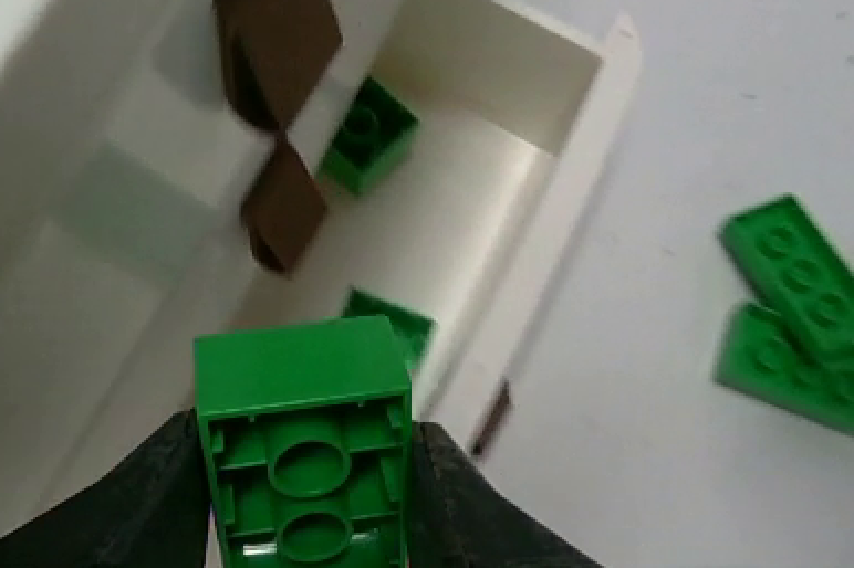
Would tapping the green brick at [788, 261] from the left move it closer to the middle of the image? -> No
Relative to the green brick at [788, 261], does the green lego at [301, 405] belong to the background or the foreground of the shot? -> The foreground
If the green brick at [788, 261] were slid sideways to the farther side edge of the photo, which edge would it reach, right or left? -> Left
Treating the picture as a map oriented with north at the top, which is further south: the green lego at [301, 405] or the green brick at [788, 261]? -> The green lego
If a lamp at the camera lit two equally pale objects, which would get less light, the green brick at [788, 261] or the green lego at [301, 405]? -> The green brick
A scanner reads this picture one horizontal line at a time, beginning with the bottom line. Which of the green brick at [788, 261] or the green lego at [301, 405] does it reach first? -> The green lego
